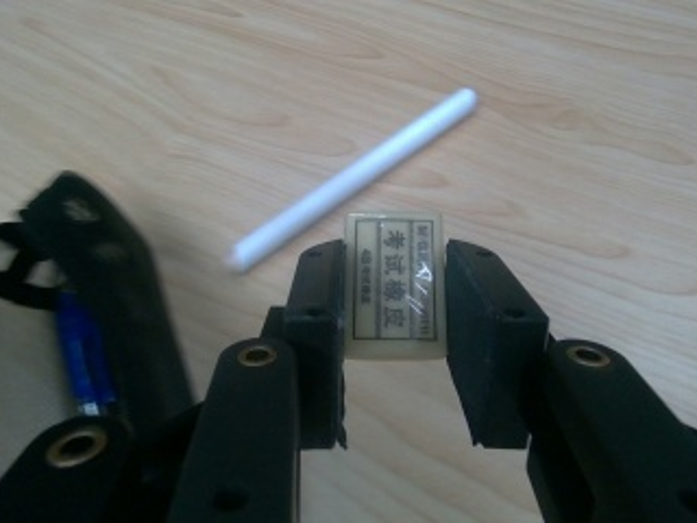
> So which is further, the spot at <604, 397> or the spot at <491, 476>?
the spot at <491, 476>
> I want to know how far the spot at <131, 269> is from the camera.
approximately 167 mm
> What is the direct line distance between the spot at <604, 397> and the spot at <316, 471>?
approximately 140 mm
> The spot at <179, 214> and the spot at <86, 280>: which of them is farther from the lens?
the spot at <179, 214>
> Which is farther out, the spot at <216, 406> or the spot at <316, 471>?
the spot at <316, 471>
> Estimate the distance that separates the spot at <131, 269> and the spot at <216, 406>.
approximately 122 mm
> How far is the spot at <179, 214> from the spot at <491, 476>?
approximately 181 mm
